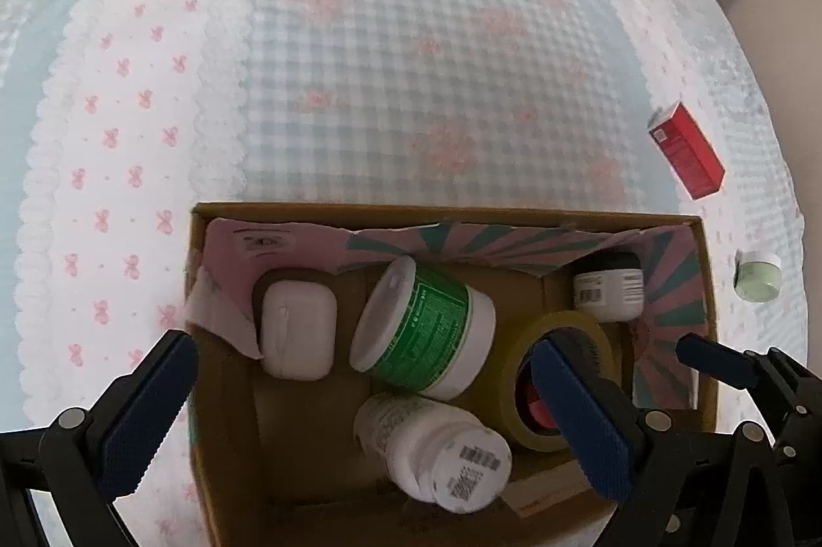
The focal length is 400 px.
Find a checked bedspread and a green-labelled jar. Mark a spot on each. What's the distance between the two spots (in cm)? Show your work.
Checked bedspread: pixel (367, 55), depth ~ 27.9 cm
Green-labelled jar: pixel (422, 328), depth ~ 17.6 cm
Gap across the image ~ 17.7 cm
Depth gap = 27.9 - 17.6 = 10.3 cm
Distance = sqrt(gap across the image**2 + depth gap**2) = sqrt(17.7**2 + 10.3**2) = 20.5 cm
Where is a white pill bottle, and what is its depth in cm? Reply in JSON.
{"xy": [438, 451], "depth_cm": 13.1}
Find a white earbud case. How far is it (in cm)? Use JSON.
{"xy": [299, 328], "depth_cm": 20.8}
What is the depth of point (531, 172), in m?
0.286
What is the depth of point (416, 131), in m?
0.273
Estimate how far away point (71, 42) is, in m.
0.234
